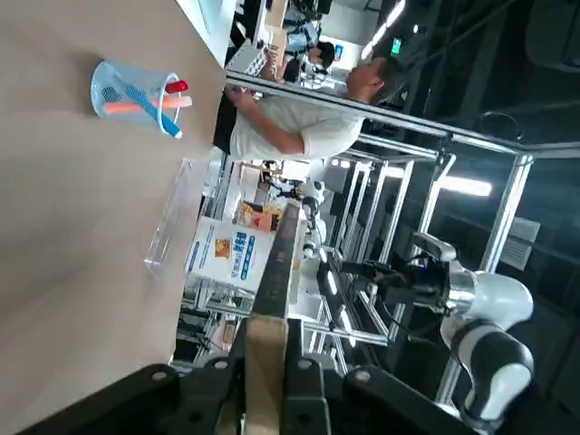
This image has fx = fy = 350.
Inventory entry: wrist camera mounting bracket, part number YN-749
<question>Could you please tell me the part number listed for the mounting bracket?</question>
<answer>It is YN-749.</answer>
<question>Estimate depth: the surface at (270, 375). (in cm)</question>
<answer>11.1</answer>
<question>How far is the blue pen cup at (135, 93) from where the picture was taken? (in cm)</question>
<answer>50.3</answer>
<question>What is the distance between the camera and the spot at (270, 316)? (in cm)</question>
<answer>11.8</answer>
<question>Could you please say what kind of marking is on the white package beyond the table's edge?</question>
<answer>It has large blue printed characters on it.</answer>
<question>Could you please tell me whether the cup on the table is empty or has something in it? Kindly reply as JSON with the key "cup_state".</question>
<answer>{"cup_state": "has something in it"}</answer>
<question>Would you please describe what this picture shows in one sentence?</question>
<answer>A sideways view from a gripper's camera shows a tan table with a pen cup and a clear plastic item on it, with a robot arm, metal framing and people in the background.</answer>
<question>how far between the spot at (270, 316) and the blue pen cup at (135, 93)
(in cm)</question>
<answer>49.2</answer>
